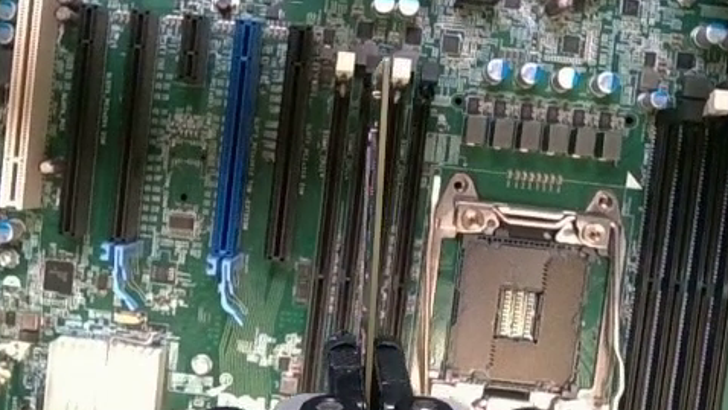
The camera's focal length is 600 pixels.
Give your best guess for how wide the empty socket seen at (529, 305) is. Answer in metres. 0.046
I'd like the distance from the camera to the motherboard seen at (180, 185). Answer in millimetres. 237
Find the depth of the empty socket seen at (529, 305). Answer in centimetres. 23.2
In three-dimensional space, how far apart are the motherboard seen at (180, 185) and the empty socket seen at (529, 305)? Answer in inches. 5.7
